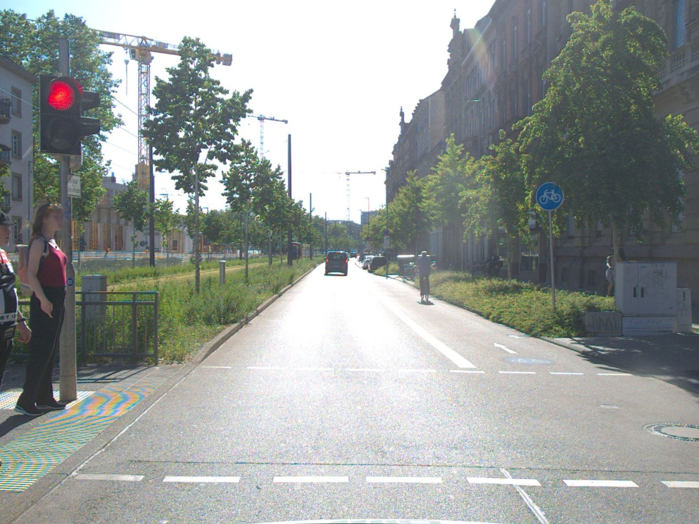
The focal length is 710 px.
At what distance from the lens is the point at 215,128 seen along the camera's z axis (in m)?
17.8

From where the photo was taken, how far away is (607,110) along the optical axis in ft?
52.5

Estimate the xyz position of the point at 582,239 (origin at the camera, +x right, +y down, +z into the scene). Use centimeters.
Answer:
(1002, -91, 3039)

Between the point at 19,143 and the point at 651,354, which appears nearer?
the point at 651,354

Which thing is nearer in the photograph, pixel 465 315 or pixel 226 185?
pixel 465 315

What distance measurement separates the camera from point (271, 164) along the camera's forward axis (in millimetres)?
27186

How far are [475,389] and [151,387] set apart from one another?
12.3ft

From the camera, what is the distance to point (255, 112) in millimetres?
17289

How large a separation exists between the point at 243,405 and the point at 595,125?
10.9 m

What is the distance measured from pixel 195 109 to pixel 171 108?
0.59 m

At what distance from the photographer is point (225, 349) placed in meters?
11.4

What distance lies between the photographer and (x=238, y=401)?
7370 mm

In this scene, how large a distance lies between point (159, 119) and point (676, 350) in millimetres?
11394

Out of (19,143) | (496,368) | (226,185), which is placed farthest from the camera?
(19,143)

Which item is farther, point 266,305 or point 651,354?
point 266,305

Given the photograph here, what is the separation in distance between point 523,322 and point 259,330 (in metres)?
6.12

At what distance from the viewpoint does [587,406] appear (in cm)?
748

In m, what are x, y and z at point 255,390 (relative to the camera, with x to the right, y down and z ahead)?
(-1.06, 1.38, 7.96)

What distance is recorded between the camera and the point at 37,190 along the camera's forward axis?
64.3m

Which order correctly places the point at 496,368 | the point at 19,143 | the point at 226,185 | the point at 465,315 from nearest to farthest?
the point at 496,368 < the point at 465,315 < the point at 226,185 < the point at 19,143

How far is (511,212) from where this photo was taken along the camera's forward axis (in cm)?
2580

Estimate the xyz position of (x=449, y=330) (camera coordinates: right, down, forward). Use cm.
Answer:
(217, 142, 1530)

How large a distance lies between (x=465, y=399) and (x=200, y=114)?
35.6 ft
